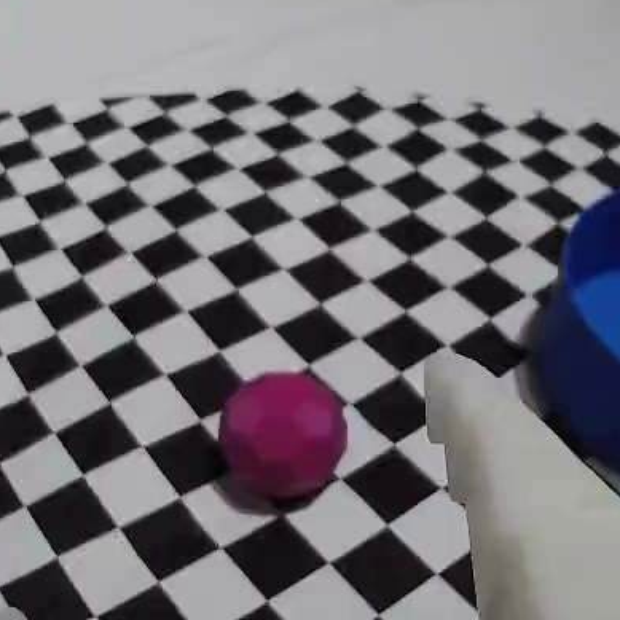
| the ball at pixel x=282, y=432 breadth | 3.3 cm |
